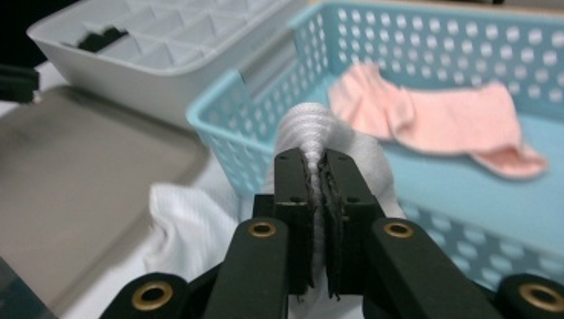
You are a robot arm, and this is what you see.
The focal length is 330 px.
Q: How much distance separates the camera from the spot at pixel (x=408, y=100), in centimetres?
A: ~30.3 cm
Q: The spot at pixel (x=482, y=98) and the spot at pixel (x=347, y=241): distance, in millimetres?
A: ~271 mm
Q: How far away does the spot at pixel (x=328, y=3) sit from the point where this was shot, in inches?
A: ~13.1 in
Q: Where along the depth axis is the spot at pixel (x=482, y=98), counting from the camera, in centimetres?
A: ~28.4 cm
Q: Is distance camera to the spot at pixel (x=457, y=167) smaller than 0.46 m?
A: yes
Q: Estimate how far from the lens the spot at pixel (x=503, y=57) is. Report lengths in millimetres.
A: ~276 mm
